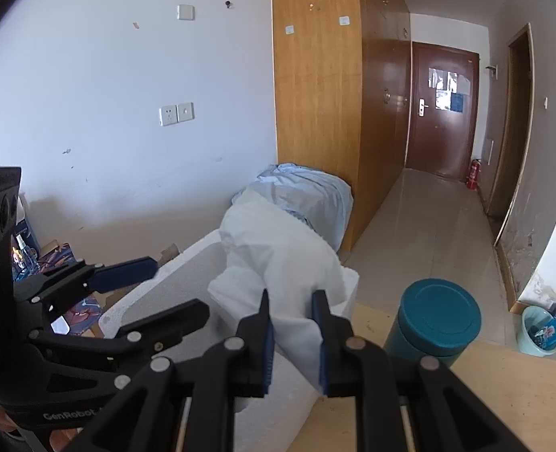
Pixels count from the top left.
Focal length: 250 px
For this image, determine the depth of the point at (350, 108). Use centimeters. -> 125.7 centimeters
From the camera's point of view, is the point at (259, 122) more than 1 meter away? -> yes
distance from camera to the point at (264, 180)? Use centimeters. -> 153.5 centimeters
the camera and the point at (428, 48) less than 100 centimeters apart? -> no
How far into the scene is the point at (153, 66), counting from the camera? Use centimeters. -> 79.1 centimeters
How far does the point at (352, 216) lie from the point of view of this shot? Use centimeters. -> 157.1 centimeters
